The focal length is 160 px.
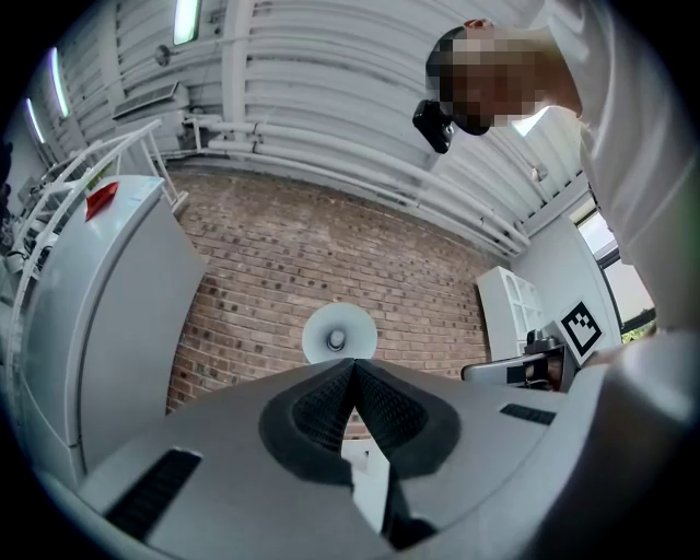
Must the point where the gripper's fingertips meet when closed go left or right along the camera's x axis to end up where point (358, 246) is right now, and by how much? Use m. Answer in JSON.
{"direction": "right", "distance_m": 0.046}

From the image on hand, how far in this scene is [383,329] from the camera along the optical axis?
959 millimetres

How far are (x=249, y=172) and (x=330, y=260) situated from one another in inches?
46.88

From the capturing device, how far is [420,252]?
1.373 m

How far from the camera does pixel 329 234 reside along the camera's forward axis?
1157 millimetres

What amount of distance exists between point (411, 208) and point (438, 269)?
0.691 metres

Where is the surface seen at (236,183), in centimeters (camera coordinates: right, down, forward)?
(-97.2, -81.6, 112.7)

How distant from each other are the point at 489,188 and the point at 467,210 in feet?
1.802

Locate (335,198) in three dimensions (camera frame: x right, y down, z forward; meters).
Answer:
(-0.136, -0.703, 1.357)

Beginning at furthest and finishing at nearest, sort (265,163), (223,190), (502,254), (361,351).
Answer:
(502,254)
(265,163)
(223,190)
(361,351)

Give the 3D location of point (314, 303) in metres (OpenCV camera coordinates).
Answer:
(-0.204, 0.140, 0.908)

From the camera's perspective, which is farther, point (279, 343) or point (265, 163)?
point (265, 163)

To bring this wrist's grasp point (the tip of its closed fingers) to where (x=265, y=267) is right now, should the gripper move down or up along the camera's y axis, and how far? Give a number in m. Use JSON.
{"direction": "up", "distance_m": 0.120}

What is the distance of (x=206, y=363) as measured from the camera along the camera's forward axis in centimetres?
60.2

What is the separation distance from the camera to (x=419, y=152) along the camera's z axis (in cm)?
132.1

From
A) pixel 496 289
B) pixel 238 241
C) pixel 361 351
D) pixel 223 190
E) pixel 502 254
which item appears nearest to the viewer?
pixel 361 351

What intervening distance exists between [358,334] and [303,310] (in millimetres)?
618

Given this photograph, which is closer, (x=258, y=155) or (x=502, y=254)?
(x=258, y=155)

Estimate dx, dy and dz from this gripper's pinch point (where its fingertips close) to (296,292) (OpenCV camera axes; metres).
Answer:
(-0.312, 0.025, 0.794)

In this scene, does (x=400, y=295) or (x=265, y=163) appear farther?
(x=265, y=163)

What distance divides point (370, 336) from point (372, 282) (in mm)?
789

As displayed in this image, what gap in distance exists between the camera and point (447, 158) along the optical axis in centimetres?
116.5

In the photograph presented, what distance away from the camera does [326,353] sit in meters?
0.327

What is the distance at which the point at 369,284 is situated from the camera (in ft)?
3.512

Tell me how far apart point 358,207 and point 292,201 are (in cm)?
56.2

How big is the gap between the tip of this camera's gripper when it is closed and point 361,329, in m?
0.210

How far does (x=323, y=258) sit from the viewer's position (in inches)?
41.42
